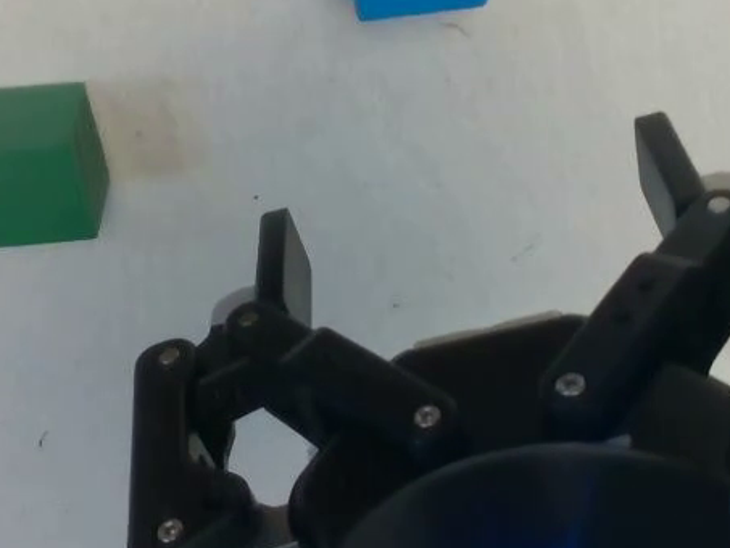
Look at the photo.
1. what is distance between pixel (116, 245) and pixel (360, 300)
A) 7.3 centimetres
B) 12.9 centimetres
B
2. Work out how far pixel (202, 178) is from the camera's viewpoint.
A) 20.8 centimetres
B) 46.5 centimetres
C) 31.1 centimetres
B
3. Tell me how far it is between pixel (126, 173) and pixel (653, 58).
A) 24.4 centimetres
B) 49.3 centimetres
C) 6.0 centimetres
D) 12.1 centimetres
A
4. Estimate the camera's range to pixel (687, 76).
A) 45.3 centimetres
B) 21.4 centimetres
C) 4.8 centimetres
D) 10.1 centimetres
A
